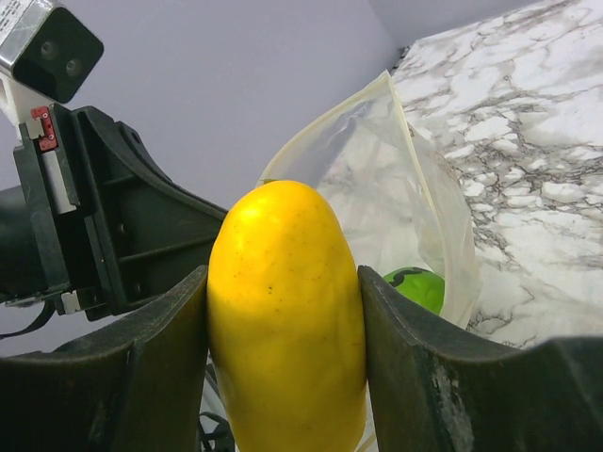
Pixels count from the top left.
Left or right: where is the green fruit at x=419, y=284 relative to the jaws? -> I'd say right.
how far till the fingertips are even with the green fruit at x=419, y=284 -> Approximately 8.6 centimetres.
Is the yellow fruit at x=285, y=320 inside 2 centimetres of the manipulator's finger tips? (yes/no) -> no
